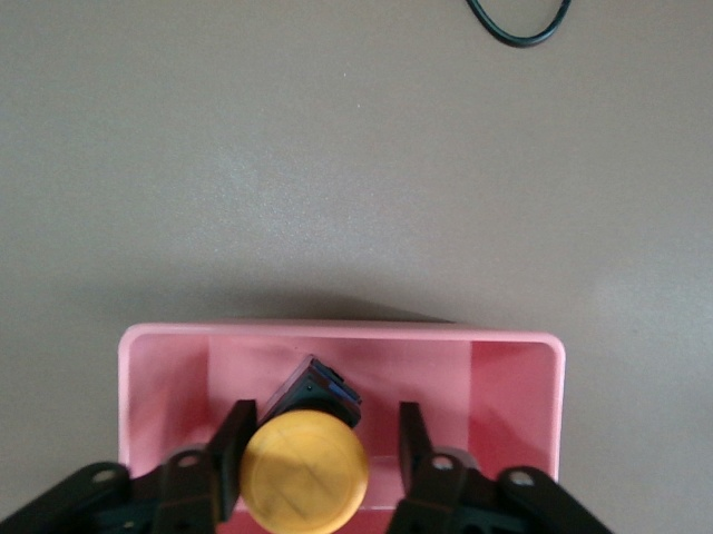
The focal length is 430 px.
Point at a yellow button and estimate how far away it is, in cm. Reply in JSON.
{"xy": [303, 467], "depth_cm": 12.6}
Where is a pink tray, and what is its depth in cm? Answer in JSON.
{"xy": [486, 388], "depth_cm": 19.8}
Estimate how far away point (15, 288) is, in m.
0.198
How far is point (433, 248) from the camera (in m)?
0.212
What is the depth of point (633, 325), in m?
0.221
